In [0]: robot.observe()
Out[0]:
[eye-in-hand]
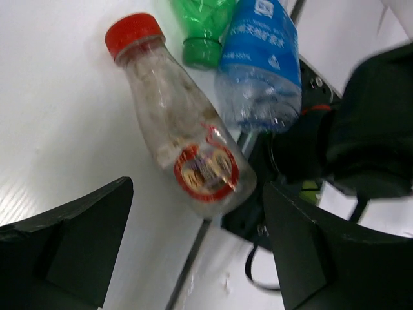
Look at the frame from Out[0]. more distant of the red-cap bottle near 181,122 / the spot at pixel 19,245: the red-cap bottle near 181,122
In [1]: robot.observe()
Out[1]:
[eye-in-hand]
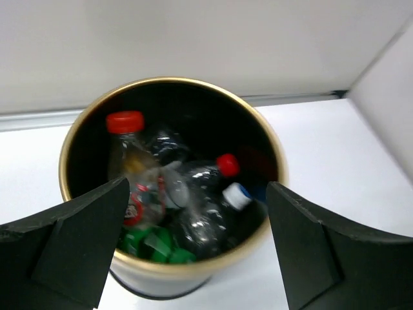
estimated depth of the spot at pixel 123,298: 392 mm
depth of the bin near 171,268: 196 mm
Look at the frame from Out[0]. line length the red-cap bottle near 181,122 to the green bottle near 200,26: 85 mm
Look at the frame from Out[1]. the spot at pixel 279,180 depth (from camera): 266 mm
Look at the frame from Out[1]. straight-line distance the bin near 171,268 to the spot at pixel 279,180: 139 mm
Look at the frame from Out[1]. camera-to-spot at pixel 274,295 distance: 444 mm
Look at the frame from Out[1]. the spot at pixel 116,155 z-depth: 296 mm
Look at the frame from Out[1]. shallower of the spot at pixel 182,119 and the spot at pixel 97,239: the spot at pixel 97,239
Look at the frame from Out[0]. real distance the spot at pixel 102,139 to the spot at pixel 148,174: 42 mm
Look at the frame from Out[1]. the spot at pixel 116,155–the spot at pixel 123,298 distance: 245 mm
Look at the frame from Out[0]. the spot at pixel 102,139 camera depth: 183 mm
